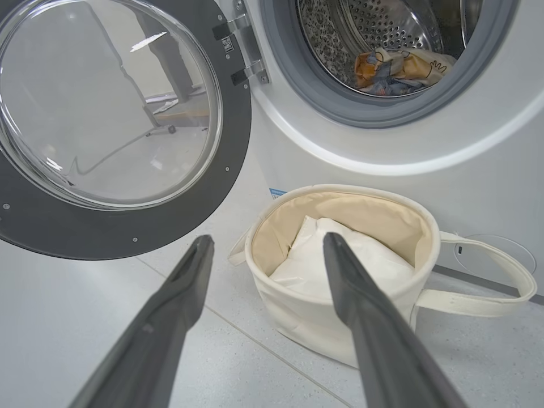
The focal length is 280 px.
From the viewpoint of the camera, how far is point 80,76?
365 millimetres

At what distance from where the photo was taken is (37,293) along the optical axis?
1.019 metres

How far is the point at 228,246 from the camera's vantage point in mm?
871

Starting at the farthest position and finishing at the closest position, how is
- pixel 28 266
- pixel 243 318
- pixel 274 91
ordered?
pixel 28 266 > pixel 243 318 > pixel 274 91

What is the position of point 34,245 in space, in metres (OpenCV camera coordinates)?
(-0.329, 0.057, 0.375)

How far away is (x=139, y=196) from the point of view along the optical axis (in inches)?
17.93

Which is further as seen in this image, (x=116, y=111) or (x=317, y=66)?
(x=317, y=66)

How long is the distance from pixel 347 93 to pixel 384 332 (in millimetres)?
523

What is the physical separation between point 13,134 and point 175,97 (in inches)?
8.53

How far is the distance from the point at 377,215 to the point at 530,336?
30.0 centimetres

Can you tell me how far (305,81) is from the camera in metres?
0.498

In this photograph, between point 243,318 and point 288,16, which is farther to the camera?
point 243,318

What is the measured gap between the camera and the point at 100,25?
1.176 ft

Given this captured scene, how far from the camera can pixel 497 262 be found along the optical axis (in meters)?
0.381

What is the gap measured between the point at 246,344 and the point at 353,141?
46.1 centimetres

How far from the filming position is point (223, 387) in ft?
1.742

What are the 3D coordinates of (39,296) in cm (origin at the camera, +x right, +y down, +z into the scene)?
(-85.4, 33.9, 99.5)

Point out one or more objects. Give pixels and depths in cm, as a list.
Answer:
- basket (304, 323): 46.7 cm
